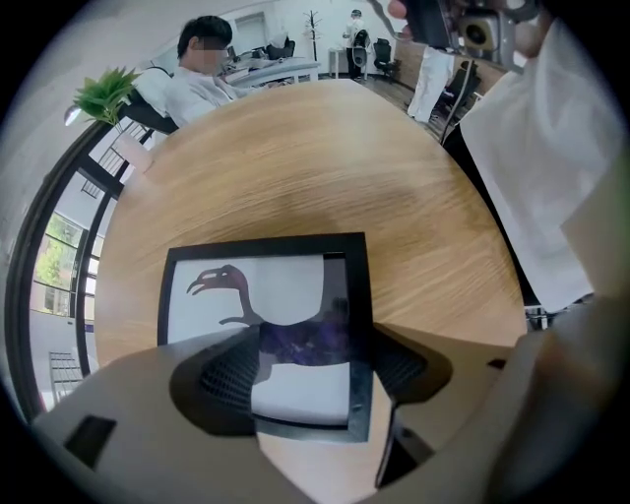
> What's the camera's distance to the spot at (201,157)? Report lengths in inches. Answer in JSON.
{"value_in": 7.6}
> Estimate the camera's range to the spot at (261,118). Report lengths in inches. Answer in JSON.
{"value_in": 8.6}
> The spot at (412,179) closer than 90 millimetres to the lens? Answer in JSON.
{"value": false}
